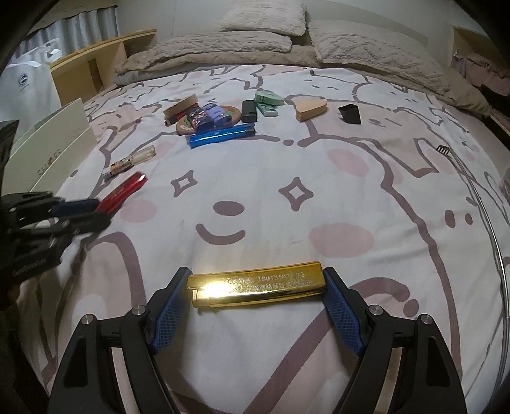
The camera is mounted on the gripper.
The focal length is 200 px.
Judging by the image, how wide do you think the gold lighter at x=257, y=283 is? 1.9 cm
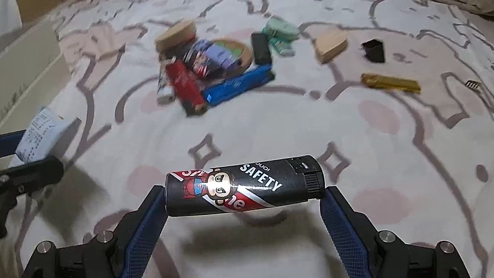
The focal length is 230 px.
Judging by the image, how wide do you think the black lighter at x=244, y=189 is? 2.4 cm
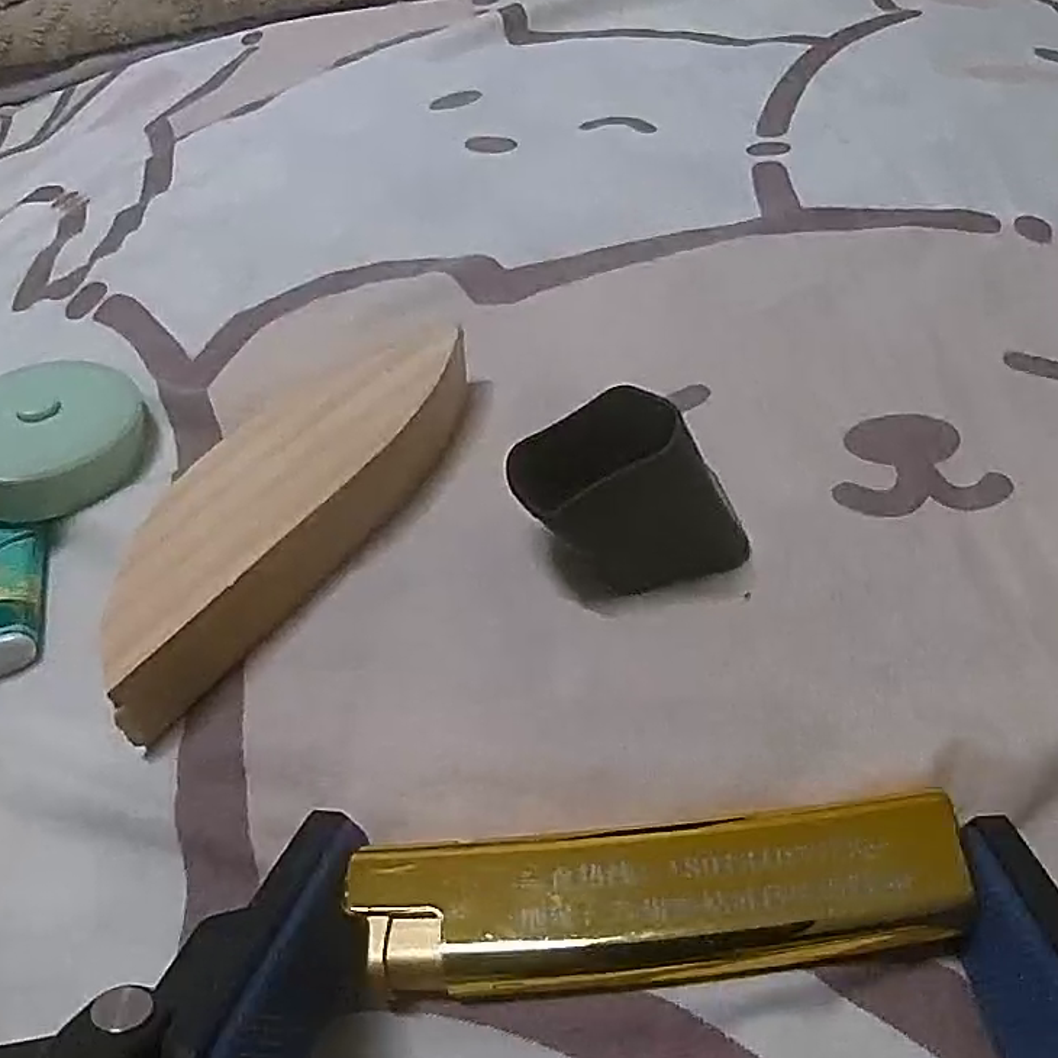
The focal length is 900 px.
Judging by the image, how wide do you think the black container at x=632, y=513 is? 2.5 cm
